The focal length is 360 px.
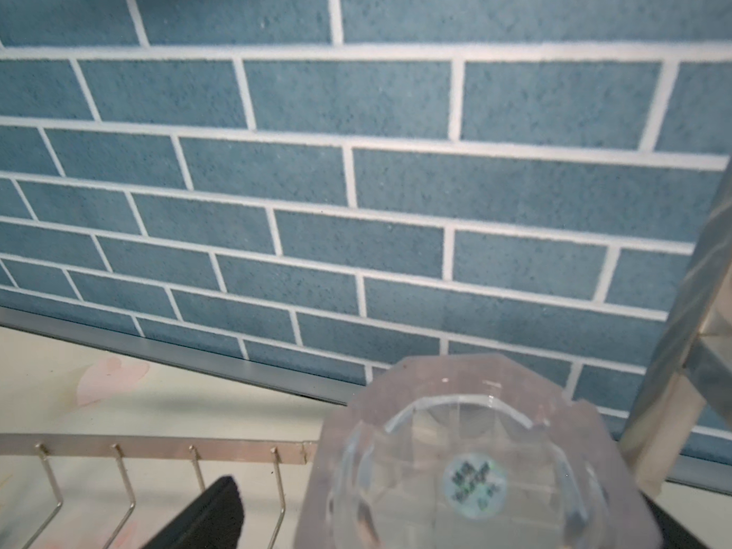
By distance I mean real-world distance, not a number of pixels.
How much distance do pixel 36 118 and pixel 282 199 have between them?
0.654ft

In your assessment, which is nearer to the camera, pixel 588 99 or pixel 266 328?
pixel 588 99

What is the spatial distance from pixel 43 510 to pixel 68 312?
24.6cm

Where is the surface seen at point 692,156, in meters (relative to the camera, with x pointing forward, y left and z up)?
(0.150, -0.152, 0.052)

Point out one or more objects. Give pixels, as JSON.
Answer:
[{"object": "clear tumbler", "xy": [471, 480]}]

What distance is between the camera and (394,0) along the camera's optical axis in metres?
0.172

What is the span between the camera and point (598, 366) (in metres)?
0.217

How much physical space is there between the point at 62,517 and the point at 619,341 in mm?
345

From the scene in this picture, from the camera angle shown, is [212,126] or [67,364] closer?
[212,126]

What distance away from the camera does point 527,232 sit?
0.645ft

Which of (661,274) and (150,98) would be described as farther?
(150,98)

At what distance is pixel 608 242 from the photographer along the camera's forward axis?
0.595 feet

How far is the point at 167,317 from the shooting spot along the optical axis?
1.198 ft

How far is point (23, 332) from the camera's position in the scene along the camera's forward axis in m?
0.384

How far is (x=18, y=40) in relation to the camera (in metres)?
0.271

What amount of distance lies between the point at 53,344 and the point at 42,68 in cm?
22.0

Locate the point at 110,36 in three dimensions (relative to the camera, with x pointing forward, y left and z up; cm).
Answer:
(24.2, 15.1, 13.4)

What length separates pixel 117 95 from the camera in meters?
0.262
